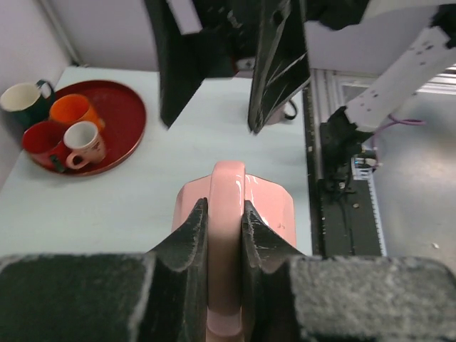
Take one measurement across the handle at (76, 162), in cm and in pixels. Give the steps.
Real size ≈ 4.1 cm
Opposite edges: (68, 156), (83, 167)
Apparent size = √((83 − 68)² + (167 − 156)²) = 19 px
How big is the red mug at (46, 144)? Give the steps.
Real size ≈ 10.0 cm
Opposite edges: (40, 164), (55, 122)
Apparent size = √((55 − 40)² + (164 − 122)²) = 45 px
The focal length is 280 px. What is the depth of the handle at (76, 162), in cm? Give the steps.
Depth = focal length × real size / apparent size = 280 × 4.1 / 19 = 60.4 cm
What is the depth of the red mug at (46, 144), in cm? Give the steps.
Depth = focal length × real size / apparent size = 280 × 10.0 / 45 = 62.2 cm
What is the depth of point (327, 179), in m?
0.646
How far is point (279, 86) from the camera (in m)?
0.232
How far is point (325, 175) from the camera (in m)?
0.657
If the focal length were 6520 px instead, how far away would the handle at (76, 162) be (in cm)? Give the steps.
Depth = focal length × real size / apparent size = 6520 × 4.1 / 19 = 1406.9 cm
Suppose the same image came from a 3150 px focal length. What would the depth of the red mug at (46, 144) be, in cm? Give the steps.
Depth = focal length × real size / apparent size = 3150 × 10.0 / 45 = 700.0 cm
